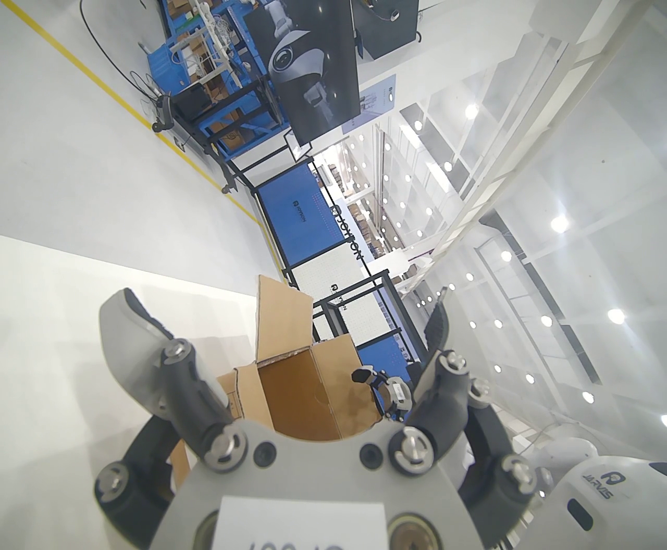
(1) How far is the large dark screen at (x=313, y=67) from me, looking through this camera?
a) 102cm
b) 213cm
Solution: b) 213cm
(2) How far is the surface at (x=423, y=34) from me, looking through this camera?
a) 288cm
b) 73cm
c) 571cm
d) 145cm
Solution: a) 288cm
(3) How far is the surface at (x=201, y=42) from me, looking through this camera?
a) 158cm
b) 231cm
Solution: b) 231cm
